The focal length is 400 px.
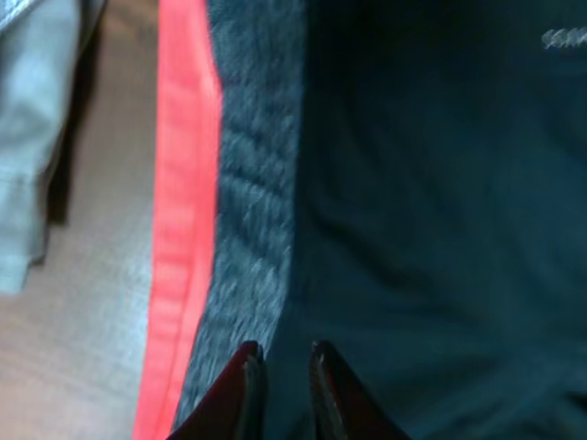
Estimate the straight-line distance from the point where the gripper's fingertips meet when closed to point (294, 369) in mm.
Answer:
124

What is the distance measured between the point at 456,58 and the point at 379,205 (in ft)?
0.243

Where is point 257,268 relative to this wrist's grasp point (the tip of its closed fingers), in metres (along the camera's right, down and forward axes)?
(-0.016, -0.010, 0.101)

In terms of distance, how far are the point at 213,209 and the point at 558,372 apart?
0.204 meters

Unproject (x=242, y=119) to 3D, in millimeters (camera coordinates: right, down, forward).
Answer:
(-23, -46, 181)

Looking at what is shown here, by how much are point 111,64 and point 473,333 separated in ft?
0.721

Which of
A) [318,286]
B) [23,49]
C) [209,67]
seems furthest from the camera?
[318,286]

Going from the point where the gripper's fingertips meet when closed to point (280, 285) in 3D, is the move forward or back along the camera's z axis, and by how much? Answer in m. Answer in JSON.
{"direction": "forward", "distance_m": 0.104}

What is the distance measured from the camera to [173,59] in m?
0.172

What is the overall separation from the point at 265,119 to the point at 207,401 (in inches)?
5.53

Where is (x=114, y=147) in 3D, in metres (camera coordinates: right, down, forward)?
(-0.082, -0.033, 0.180)

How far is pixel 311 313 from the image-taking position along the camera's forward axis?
20.3 centimetres

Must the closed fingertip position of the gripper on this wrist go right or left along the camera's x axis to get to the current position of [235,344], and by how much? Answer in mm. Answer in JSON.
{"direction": "left", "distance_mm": 27}

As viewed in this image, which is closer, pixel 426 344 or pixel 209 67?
pixel 209 67

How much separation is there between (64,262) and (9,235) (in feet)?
0.126

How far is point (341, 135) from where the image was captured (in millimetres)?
184

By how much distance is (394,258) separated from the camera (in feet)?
0.652

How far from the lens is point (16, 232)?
0.156 metres

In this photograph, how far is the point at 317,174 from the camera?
0.188m

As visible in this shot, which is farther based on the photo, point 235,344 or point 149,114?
point 235,344

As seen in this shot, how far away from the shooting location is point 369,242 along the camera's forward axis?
0.197 metres

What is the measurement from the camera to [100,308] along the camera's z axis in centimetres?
19.6

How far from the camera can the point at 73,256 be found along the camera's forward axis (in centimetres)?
19.0

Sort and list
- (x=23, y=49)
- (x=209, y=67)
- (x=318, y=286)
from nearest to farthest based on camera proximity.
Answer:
(x=23, y=49) → (x=209, y=67) → (x=318, y=286)

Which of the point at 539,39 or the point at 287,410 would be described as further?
the point at 287,410

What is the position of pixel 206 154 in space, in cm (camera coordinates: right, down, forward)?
(-4.0, -3.0, 18.3)

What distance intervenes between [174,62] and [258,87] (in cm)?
3.8
